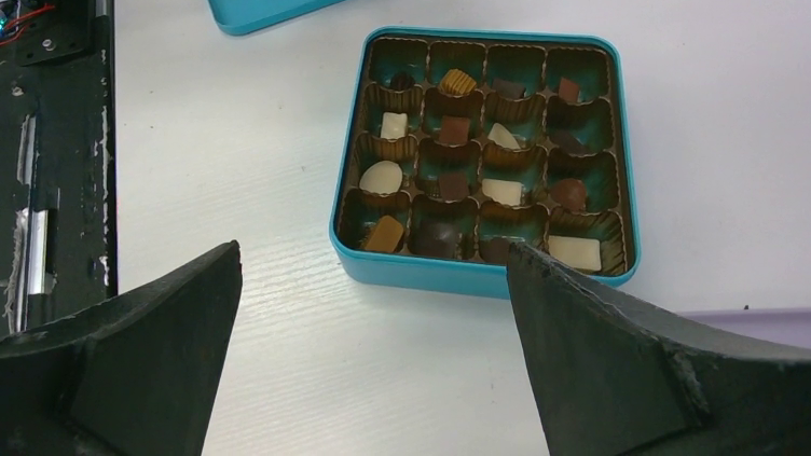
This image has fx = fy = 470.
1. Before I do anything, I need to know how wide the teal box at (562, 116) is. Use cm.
roughly 18.3 centimeters
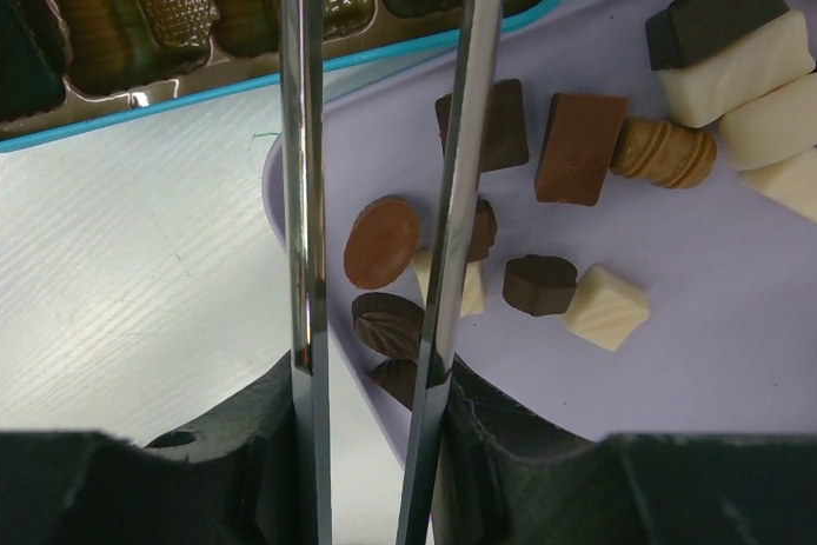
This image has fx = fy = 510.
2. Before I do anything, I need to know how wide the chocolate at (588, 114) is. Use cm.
roughly 2.2 centimeters
